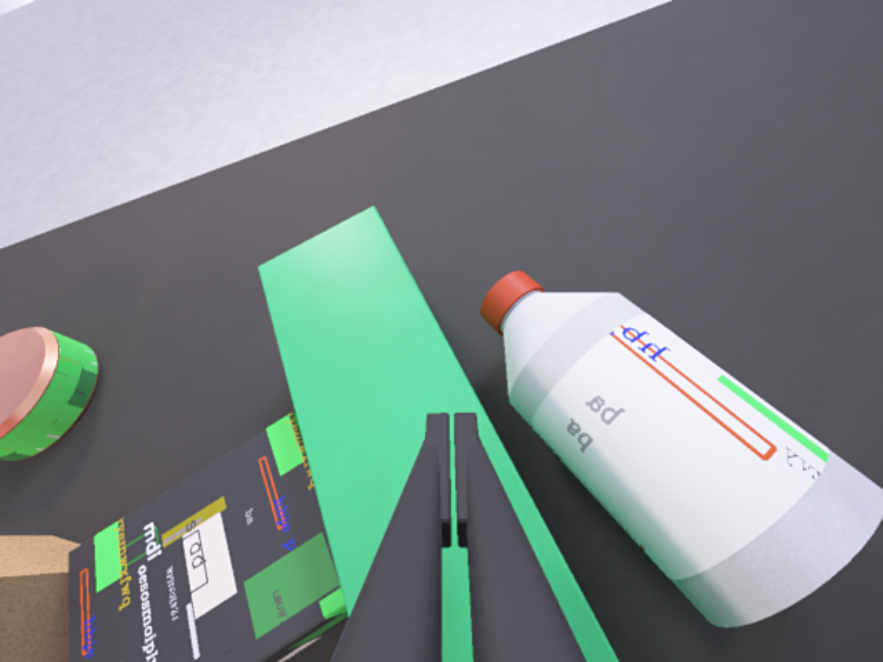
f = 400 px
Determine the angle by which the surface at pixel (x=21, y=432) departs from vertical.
1 deg.
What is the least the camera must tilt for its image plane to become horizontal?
30 deg.
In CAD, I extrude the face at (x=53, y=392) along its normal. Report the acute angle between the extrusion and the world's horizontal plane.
1 deg.
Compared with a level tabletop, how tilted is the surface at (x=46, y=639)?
90 deg.
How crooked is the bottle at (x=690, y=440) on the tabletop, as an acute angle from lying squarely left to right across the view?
53 deg.
